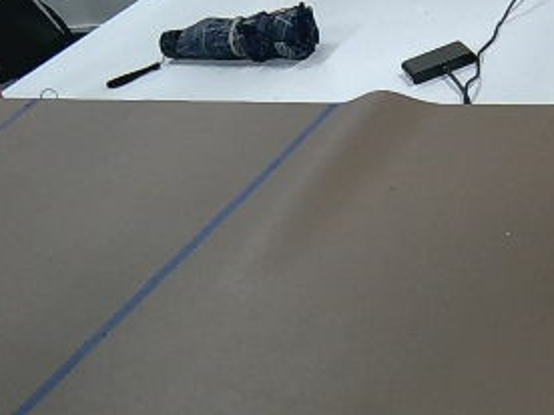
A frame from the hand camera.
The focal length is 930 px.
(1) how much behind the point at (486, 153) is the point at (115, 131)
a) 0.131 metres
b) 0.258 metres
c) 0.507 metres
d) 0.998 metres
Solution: b)
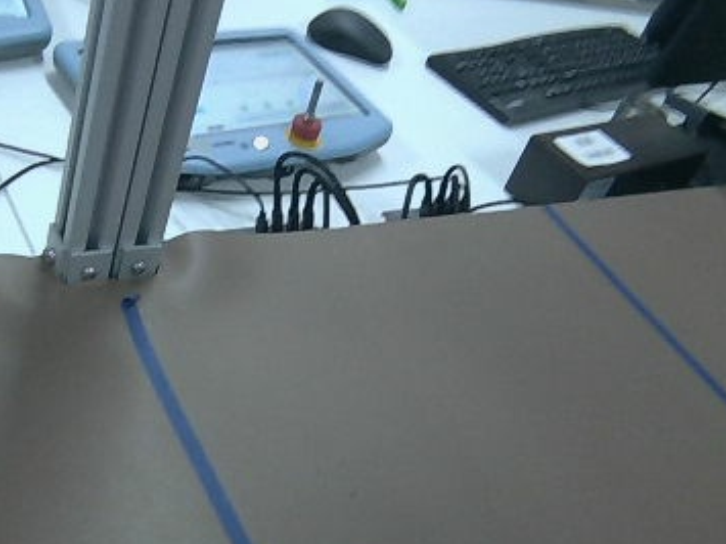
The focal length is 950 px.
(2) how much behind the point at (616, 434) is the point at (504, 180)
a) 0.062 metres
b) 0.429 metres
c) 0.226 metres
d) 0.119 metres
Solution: b)
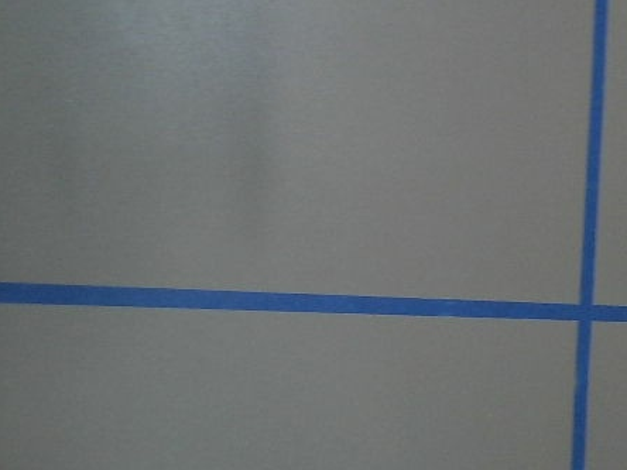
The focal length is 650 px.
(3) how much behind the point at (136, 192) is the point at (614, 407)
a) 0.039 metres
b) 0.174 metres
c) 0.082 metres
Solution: c)
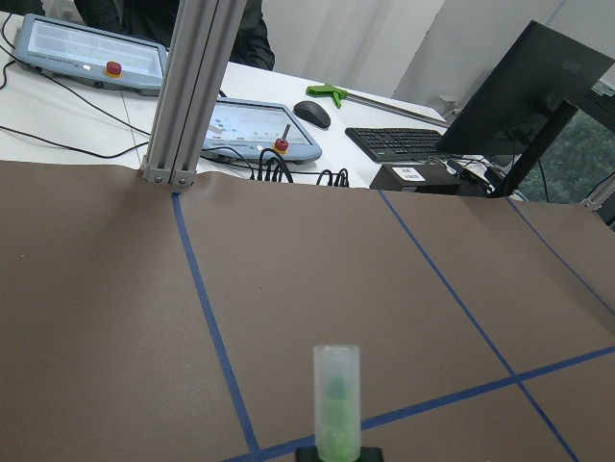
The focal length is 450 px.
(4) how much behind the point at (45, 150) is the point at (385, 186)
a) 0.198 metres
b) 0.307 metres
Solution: b)
